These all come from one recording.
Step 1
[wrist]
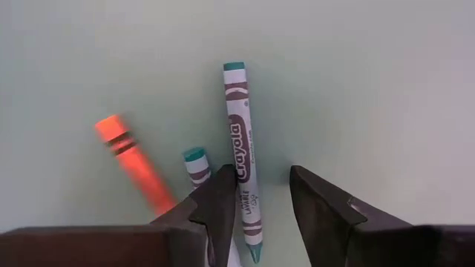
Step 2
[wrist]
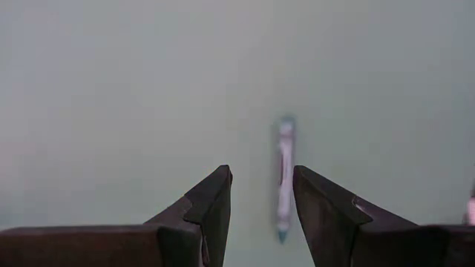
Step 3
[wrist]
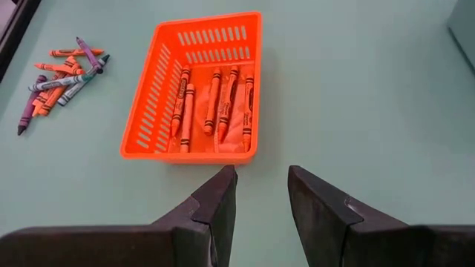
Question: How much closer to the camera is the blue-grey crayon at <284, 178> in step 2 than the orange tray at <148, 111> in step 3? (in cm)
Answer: 5.1 centimetres

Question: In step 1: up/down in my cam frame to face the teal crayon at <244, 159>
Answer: Up

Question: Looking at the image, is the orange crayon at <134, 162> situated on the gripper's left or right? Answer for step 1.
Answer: Left

